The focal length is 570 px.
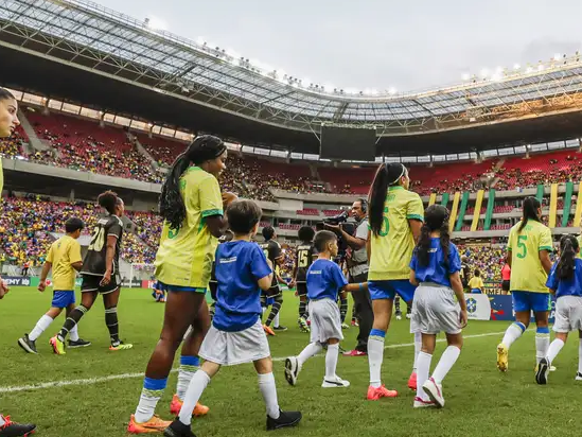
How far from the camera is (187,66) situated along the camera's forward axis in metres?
34.3

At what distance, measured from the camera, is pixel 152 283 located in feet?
89.7

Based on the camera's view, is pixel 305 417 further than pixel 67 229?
No

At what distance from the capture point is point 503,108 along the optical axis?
38322mm

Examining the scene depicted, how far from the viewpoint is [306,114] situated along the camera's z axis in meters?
42.3

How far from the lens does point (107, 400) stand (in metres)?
4.67

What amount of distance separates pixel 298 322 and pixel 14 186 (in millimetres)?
31151

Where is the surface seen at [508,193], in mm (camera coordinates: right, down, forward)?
(16998, -1955, 42596)

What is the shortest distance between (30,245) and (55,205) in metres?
6.17

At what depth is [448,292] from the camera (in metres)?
4.61

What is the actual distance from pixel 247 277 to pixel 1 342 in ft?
19.0

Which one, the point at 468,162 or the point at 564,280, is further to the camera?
the point at 468,162

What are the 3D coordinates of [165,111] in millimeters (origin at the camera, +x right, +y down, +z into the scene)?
(-8694, -7668, 42636)

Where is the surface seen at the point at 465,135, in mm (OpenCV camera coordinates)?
(14300, -6776, 44851)

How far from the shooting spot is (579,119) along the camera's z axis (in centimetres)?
3972

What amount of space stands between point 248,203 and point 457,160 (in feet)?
159

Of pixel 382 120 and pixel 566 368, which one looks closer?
pixel 566 368

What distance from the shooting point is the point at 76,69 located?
35000mm

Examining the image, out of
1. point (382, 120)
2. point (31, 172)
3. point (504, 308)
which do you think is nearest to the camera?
point (504, 308)

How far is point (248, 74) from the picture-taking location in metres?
35.2

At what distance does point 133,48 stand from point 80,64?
413 centimetres

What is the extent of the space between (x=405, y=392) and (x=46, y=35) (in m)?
31.7

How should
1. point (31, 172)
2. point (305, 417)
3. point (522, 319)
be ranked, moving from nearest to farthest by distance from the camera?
point (305, 417) < point (522, 319) < point (31, 172)
